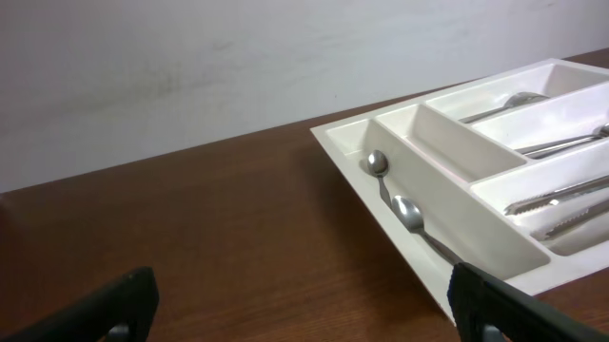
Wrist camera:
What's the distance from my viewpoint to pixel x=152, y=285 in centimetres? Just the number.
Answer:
9.4
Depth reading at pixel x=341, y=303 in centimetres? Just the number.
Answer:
27.2
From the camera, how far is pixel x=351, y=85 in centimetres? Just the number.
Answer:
60.8
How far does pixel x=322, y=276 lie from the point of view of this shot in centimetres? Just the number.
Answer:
29.9
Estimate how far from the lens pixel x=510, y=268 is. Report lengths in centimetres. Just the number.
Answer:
24.6
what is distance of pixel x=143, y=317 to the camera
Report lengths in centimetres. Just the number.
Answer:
8.7
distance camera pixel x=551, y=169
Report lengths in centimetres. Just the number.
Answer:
31.4
